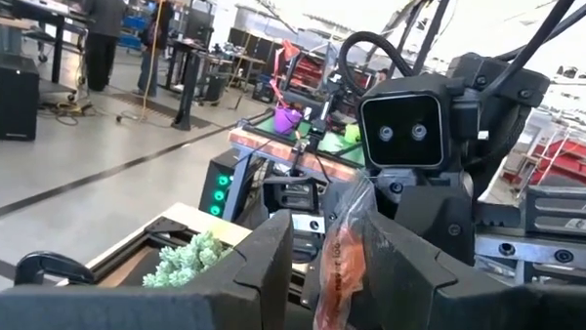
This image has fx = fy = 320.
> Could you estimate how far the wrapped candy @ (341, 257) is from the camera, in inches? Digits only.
4.4
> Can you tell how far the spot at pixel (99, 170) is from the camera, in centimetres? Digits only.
262.2
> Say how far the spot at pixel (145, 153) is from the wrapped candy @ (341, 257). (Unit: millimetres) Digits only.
3409
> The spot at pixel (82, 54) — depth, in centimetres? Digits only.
379.0
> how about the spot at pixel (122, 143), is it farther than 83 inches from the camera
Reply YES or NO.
YES
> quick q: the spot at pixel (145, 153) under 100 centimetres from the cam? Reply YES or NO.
NO
